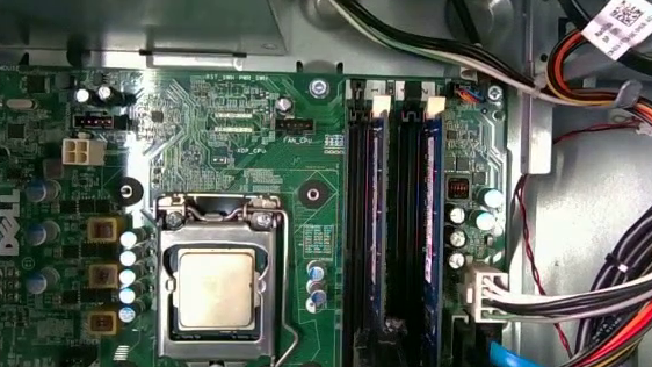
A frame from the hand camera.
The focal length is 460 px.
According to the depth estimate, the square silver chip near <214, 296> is 18.1 centimeters from the camera.
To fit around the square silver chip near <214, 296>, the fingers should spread 3.0 centimeters.
